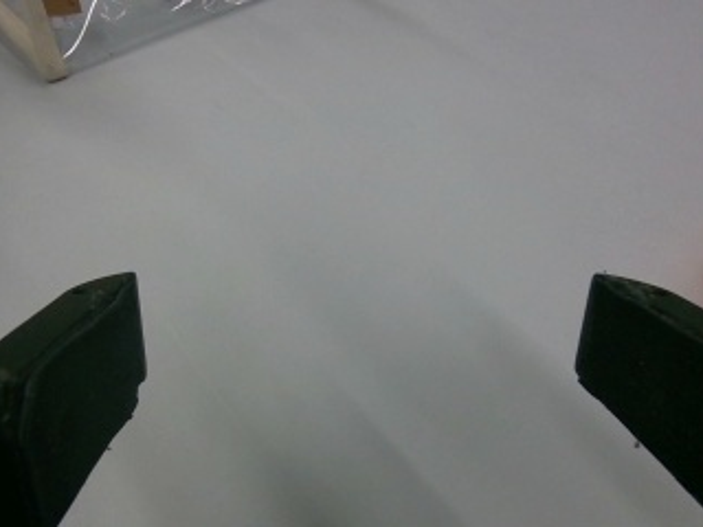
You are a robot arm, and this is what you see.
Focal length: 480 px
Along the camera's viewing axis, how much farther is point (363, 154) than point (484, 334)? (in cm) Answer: Point (363, 154) sits 4.6 cm further back.
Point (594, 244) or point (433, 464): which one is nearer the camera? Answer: Point (433, 464) is nearer.
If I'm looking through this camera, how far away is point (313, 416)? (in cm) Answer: About 14.5 cm.
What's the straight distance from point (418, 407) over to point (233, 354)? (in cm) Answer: I get 6.1 cm.
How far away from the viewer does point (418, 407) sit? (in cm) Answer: 15.0 cm or so.
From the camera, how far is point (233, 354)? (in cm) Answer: I'd say 15.4 cm.
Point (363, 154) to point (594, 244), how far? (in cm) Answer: Roughly 10.0 cm.
